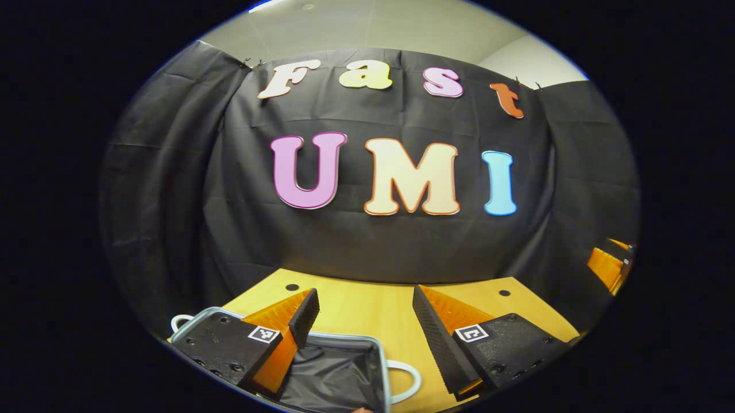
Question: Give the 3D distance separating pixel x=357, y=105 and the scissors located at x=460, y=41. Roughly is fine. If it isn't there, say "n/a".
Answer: n/a

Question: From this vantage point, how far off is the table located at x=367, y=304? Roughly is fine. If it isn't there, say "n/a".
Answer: Close to 21 in.

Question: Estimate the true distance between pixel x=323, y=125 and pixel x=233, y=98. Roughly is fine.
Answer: I get 24 in.

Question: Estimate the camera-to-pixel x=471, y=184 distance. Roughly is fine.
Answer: Looks like 23 in.

